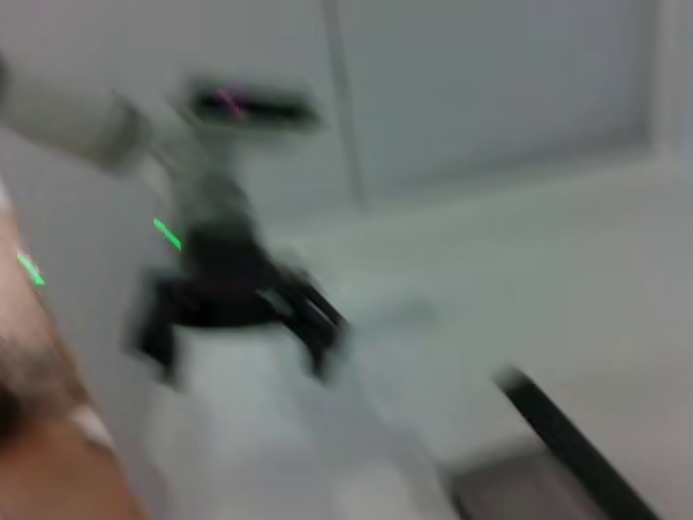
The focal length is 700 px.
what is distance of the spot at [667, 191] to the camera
Depth: 728 mm.

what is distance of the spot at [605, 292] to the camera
Depth: 583 mm.

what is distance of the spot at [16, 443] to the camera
Depth: 1395 mm.

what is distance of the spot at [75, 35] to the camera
Depth: 710 mm.

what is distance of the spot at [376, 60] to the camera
Depth: 788 mm.

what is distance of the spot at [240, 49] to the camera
Depth: 750 mm.

